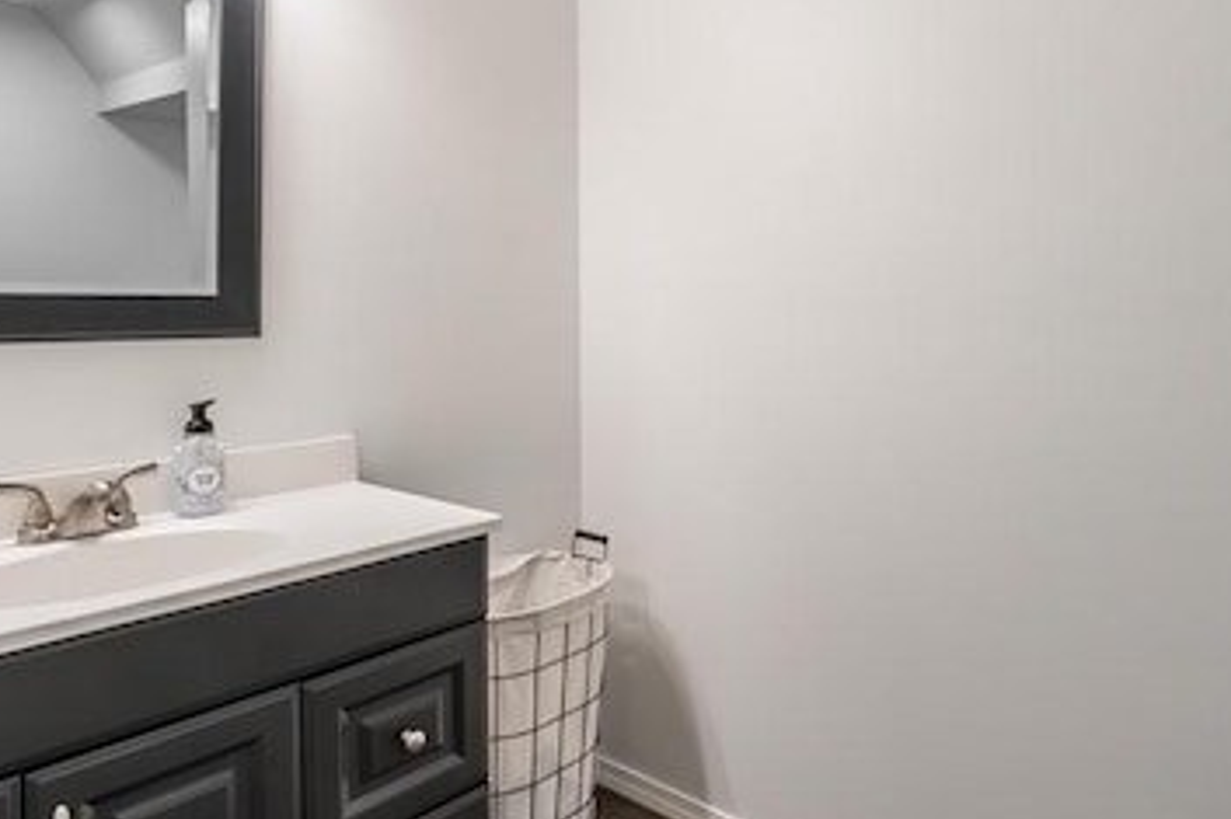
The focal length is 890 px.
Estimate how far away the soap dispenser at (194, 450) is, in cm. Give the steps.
Edges: (194, 401), (200, 517)
Actual span ≈ 20.0 cm
Span in pixels = √((200 − 194)² + (517 − 401)²) = 116 px
Depth = focal length × actual span / span in pixels = 890 × 20.0 / 116 = 153.4 cm
